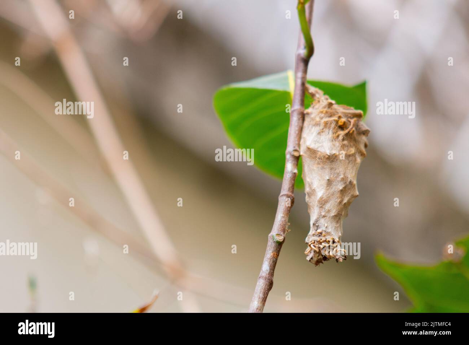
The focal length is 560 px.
Is the dried plant debris at <329, 171> more than 80 mm from where the picture was taken?
yes
The green leaf at <270, 114> is how far from the camera?
165 mm
Quick one: the surface at <329, 127> or the surface at <279, 131>, which is farther out from the camera?
the surface at <279, 131>
